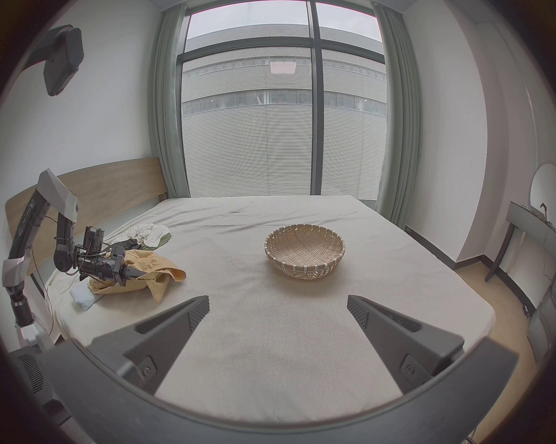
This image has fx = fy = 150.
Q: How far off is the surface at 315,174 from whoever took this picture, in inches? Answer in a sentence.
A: The surface at 315,174 sits 55.1 inches from the camera.
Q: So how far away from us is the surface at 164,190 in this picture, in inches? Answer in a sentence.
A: The depth of the surface at 164,190 is 53.6 inches.
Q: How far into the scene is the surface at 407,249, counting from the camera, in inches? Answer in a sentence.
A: The photo places the surface at 407,249 at a depth of 21.5 inches.
